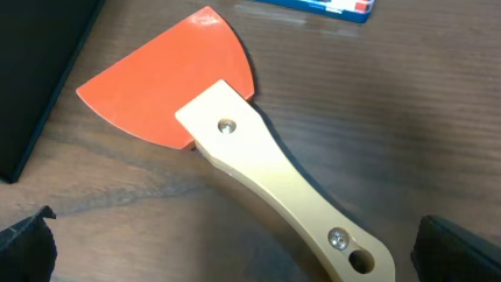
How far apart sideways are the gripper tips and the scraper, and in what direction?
left by 3.4 centimetres
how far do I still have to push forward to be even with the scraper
roughly 12.8 centimetres
